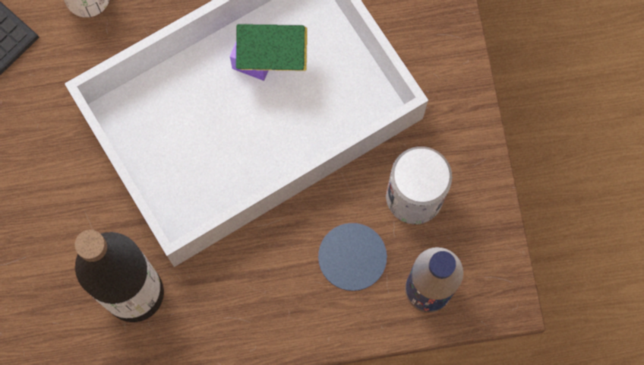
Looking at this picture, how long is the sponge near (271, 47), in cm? I make the sponge near (271, 47) about 9 cm.
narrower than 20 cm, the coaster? yes
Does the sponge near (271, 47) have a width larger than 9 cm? no
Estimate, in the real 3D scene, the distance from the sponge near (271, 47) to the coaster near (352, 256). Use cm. Best guess: 29 cm.
